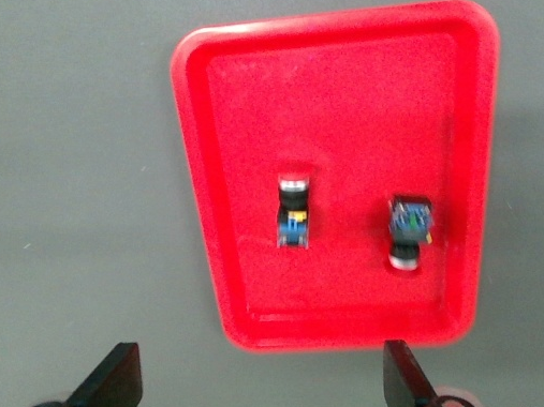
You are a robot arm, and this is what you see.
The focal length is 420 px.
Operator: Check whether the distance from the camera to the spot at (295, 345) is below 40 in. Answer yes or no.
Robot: Yes.
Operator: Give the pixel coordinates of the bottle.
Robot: Bottle not visible.
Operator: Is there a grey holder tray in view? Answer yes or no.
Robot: No.
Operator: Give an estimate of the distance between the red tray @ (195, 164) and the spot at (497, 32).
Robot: 10.8 in.
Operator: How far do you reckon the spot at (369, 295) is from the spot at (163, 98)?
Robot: 11.6 in.
